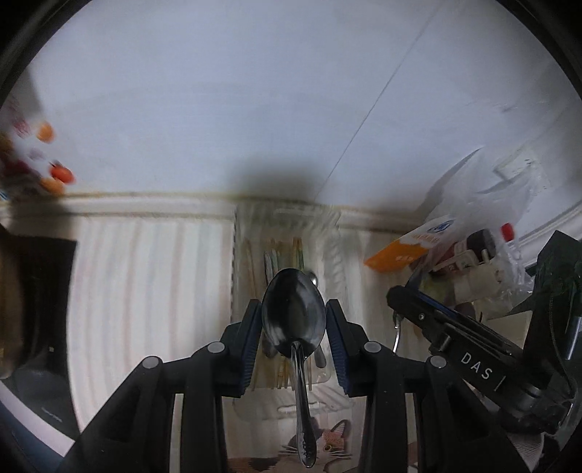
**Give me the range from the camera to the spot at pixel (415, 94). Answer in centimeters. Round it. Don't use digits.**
fifteen centimetres

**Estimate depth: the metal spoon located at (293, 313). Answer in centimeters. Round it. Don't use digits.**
eleven centimetres

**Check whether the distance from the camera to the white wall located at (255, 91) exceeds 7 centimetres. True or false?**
true

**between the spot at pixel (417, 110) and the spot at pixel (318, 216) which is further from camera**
the spot at pixel (318, 216)

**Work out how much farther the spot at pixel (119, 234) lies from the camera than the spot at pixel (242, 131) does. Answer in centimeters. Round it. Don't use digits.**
ten centimetres

